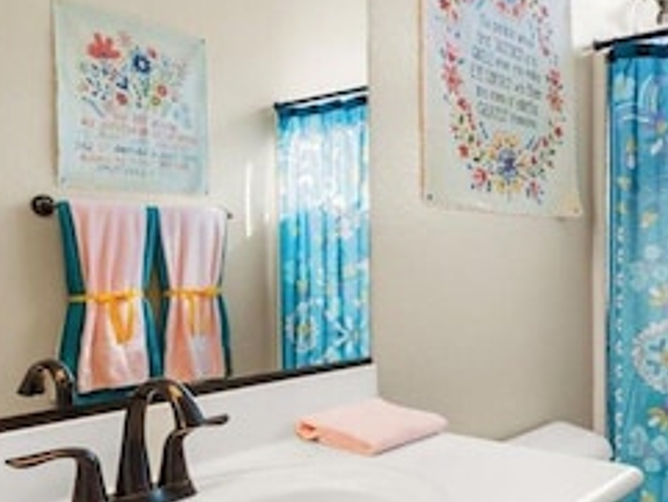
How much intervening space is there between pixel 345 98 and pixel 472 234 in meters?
0.43

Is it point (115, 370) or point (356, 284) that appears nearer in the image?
point (115, 370)

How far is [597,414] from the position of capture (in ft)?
6.27

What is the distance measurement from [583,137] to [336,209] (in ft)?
3.02

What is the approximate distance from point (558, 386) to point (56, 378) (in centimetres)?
122

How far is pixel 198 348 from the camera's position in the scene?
1163mm

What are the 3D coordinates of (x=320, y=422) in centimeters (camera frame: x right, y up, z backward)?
(-1, -28, -118)

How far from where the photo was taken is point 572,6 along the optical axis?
1853 millimetres

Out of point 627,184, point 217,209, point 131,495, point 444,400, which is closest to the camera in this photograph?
point 131,495

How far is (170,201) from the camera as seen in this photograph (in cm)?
115

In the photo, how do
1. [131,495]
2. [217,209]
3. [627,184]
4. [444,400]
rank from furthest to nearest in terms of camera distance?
[627,184]
[444,400]
[217,209]
[131,495]

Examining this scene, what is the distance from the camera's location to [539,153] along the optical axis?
173 cm

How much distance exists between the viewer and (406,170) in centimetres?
143

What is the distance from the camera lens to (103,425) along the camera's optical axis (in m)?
1.05

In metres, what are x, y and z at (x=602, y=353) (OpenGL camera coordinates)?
(0.77, -0.30, -1.91)

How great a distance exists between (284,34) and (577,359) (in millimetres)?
1159

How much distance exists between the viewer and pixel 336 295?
4.35ft

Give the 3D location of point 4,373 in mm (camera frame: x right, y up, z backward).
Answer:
(-374, -153, -999)

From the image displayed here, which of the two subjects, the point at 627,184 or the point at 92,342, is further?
the point at 627,184

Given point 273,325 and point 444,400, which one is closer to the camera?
point 273,325

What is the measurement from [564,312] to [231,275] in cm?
99

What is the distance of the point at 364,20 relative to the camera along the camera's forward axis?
1372mm

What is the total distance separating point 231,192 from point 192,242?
103 mm
